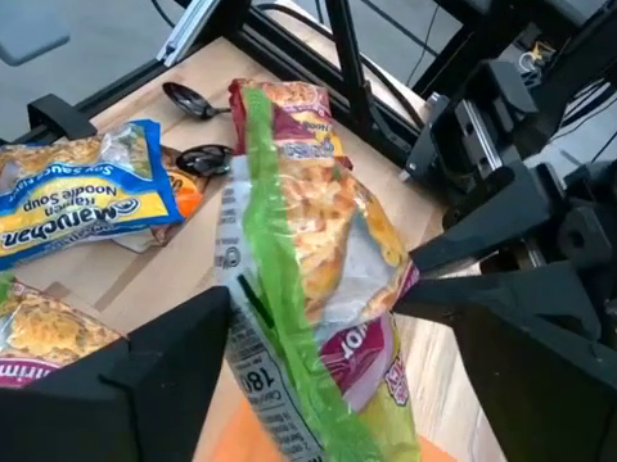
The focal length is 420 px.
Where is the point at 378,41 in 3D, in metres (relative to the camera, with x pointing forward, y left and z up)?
(2.262, -0.377, 1.022)

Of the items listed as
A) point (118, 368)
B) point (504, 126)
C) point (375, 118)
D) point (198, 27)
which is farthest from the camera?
point (375, 118)

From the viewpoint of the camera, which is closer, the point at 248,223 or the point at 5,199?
the point at 248,223

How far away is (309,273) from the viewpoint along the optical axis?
0.098 m

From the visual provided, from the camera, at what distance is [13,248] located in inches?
11.52

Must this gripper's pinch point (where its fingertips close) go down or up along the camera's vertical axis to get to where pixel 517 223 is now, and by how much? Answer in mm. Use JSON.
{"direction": "up", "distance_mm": 22}

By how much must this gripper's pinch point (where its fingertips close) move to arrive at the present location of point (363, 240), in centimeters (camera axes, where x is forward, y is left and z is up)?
(0.2, -0.5, 1.6)

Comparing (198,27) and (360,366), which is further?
(198,27)

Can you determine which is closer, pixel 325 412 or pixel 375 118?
pixel 325 412

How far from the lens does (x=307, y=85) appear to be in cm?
51.6

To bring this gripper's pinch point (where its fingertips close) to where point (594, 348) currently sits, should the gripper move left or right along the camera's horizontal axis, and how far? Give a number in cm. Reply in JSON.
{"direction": "right", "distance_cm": 4.1}

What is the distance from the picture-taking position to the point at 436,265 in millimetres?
164

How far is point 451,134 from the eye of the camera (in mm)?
238

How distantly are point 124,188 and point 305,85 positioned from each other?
0.908 feet

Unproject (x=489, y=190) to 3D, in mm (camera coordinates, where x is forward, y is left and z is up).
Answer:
(186, -80, 18)

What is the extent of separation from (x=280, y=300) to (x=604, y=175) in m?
0.154

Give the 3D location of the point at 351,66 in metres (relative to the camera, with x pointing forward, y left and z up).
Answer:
(0.521, -0.053, 0.205)

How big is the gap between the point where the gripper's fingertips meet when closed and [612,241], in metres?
0.118

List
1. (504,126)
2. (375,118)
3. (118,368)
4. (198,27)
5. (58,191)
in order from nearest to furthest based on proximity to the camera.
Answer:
(118,368) < (504,126) < (58,191) < (198,27) < (375,118)

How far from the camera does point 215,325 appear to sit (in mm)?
93

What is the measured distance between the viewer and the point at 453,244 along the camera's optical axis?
0.549ft

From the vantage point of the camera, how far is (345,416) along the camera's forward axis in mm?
97

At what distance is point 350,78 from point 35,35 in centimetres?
40.8

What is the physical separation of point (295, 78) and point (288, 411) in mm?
527

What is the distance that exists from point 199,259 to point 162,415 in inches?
12.90

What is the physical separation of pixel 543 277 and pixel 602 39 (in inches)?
14.66

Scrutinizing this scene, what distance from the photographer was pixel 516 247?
0.190 metres
